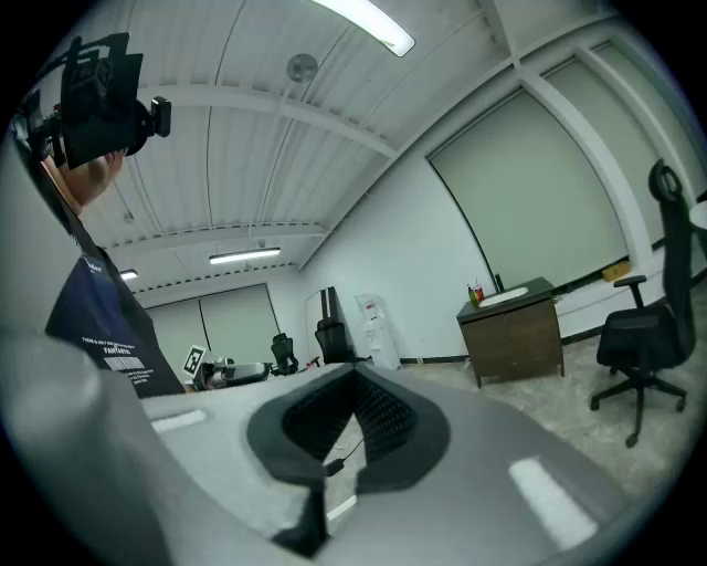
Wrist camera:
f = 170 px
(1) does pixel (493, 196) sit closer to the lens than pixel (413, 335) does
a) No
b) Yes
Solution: b) Yes
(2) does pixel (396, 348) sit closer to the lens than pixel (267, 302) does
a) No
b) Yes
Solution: b) Yes
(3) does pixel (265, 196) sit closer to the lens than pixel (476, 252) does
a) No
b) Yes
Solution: a) No
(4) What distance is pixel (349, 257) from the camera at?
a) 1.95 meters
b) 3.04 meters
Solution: b) 3.04 meters
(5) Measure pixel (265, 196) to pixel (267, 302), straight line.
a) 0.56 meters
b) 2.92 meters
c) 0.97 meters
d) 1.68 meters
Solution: b) 2.92 meters
